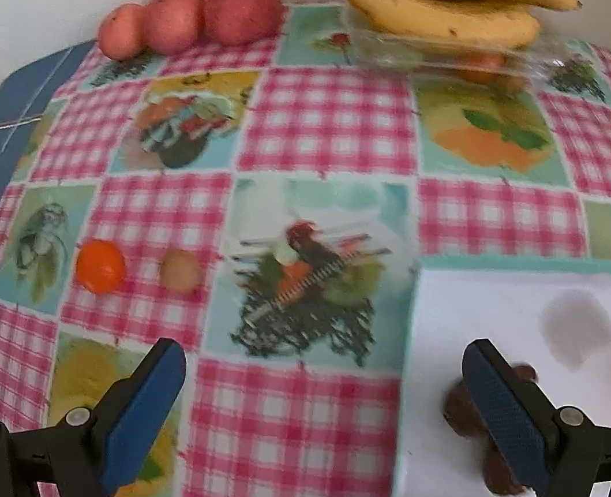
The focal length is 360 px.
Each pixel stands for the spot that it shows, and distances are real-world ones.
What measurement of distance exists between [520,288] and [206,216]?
202mm

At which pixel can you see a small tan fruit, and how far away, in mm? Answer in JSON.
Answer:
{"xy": [180, 271], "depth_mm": 197}

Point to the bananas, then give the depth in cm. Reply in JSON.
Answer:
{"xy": [442, 7], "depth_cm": 20.7}

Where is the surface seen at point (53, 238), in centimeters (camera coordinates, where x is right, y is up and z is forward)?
(-21.3, 0.8, 24.4)

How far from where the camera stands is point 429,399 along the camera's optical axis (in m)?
0.165

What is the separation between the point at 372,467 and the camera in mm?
157

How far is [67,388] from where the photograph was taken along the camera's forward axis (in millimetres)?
192

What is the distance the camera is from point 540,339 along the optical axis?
16.7 cm

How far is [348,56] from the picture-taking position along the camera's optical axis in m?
0.285

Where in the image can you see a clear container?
(547, 60)

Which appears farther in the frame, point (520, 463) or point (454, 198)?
point (454, 198)

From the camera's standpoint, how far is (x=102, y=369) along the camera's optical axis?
195 millimetres

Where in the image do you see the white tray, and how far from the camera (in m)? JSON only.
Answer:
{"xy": [468, 298], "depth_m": 0.182}

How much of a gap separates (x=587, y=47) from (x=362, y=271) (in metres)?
0.392

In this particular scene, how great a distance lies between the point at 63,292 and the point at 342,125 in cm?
24.2

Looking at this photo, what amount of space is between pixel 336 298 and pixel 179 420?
0.383 ft

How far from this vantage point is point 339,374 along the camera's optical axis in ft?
0.591

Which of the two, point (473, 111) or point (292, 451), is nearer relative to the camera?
point (292, 451)

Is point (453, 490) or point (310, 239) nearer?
point (453, 490)

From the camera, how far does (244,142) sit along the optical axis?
24.7 cm

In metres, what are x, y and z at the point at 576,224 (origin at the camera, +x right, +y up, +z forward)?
(0.181, 0.015, 0.186)
